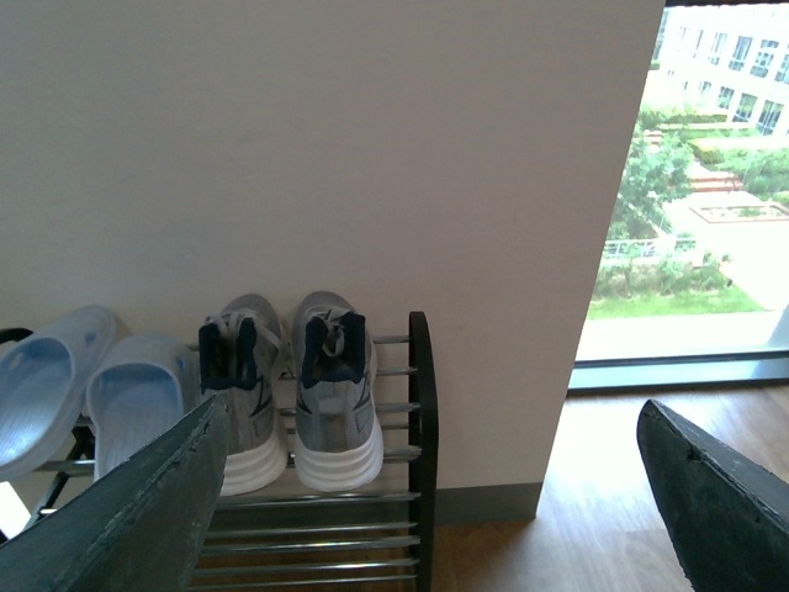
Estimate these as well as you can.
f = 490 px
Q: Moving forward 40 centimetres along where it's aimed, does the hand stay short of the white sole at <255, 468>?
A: no
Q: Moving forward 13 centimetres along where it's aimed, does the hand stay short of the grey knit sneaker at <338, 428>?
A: yes
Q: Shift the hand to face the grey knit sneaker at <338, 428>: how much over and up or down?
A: left: 5.9 centimetres, down: 24.8 centimetres
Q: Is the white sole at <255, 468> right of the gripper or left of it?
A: left
